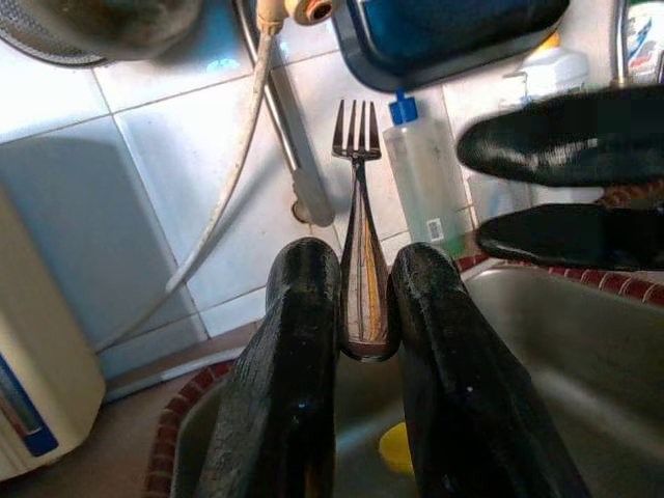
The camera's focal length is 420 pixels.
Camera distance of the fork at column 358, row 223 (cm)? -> Maybe 11.6 centimeters.
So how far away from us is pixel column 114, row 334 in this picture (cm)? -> The camera is 46.2 centimeters from pixel column 114, row 334.
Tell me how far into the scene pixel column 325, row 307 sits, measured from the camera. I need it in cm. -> It's roughly 7.4 centimeters from the lens.
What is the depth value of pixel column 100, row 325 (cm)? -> Its depth is about 45.8 centimeters.
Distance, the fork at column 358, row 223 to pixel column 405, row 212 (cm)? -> 40.0 centimeters or so.
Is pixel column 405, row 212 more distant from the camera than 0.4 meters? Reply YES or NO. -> YES
